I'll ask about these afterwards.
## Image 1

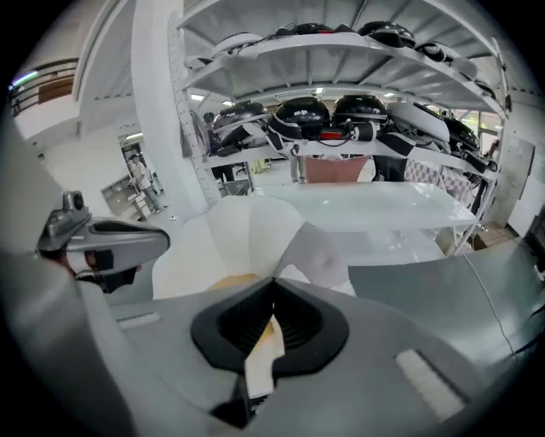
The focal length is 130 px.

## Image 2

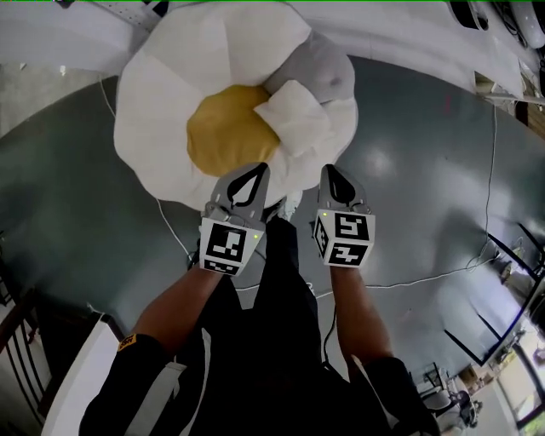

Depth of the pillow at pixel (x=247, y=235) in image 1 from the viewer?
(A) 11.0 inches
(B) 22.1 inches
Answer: B
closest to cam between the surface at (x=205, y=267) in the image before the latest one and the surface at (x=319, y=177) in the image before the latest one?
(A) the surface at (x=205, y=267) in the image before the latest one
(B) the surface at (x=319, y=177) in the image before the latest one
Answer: A
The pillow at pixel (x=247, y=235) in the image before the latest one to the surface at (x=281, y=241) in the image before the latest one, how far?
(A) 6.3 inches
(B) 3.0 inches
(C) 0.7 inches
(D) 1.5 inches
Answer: A
